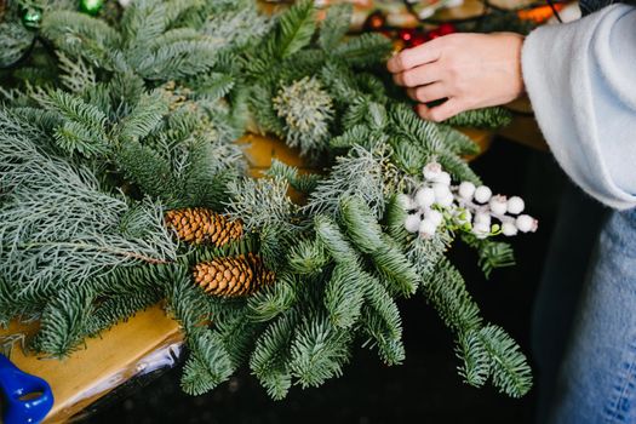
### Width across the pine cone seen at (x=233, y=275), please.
approx. 3.1 cm

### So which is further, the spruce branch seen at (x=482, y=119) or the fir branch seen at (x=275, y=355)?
the spruce branch

